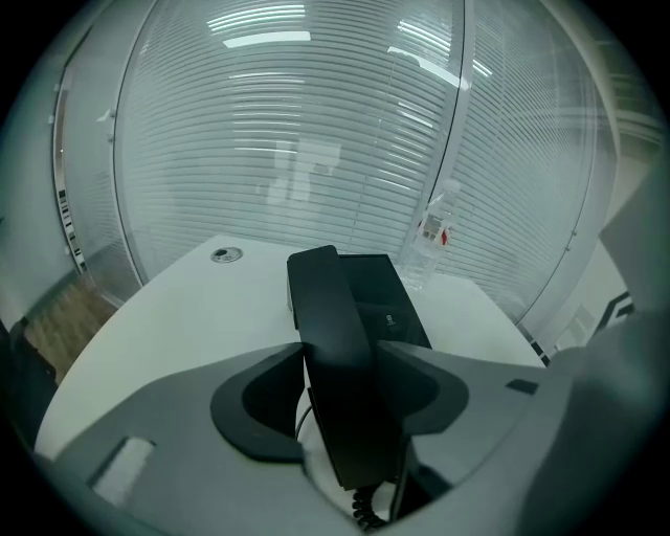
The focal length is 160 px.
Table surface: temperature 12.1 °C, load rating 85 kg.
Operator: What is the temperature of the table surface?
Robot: The table surface is at 12.1 °C.
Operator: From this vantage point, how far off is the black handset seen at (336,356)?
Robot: ~10.1 centimetres
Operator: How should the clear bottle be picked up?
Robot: Grip it gently around the sides so the thin plastic doesn't get crushed.
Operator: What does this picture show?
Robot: A gripper is at a black desk phone on a white table, with a clear bottle nearby and glass panels with blinds behind.
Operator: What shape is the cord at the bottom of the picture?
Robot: A coiled spiral
